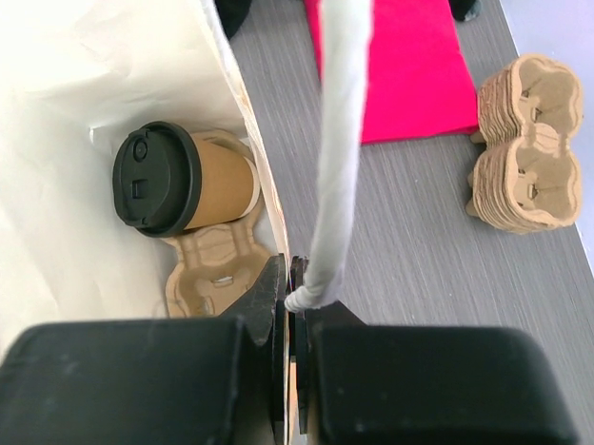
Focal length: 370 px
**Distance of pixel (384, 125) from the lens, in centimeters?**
45.8

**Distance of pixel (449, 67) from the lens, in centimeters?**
50.4

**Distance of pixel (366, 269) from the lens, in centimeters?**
44.8

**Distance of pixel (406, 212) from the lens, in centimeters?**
47.9

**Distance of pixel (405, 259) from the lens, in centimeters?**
46.7

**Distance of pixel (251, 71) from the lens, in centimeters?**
44.3

